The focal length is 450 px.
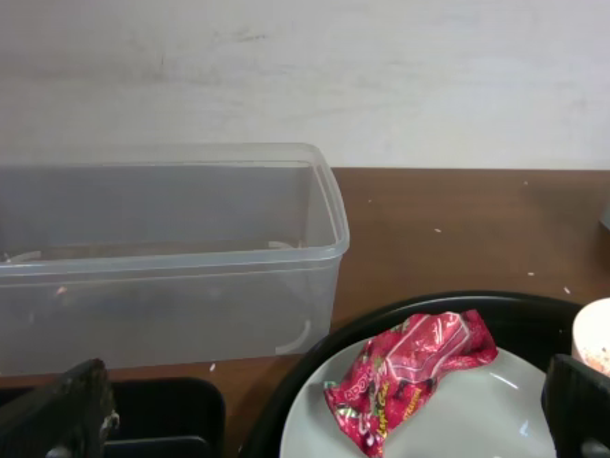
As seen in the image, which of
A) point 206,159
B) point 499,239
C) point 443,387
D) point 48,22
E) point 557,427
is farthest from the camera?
point 48,22

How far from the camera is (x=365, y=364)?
265 millimetres

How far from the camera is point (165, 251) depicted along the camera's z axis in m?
0.43

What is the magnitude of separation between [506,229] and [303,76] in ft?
1.01

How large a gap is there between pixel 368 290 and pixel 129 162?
0.785ft

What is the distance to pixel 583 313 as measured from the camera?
0.942 feet

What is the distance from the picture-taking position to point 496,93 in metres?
0.58

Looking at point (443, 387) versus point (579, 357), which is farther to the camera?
point (443, 387)

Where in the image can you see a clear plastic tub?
[126,257]

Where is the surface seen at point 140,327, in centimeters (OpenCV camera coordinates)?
(-10.5, 6.3, 29.0)

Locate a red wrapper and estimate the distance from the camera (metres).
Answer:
[410, 375], 0.269 metres

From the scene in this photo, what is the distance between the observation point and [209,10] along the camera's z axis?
515 mm

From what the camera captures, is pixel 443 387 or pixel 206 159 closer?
pixel 443 387

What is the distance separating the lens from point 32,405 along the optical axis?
7.5 cm

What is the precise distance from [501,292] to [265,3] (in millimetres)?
409

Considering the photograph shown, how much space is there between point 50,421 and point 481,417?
266 mm

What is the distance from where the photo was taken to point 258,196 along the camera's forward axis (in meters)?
0.43

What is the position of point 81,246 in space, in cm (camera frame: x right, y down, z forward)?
(-21.4, 1.6, 43.8)

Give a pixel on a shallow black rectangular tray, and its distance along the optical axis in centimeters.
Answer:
(166, 414), 26.5 centimeters

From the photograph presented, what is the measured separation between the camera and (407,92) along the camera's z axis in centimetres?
57.3
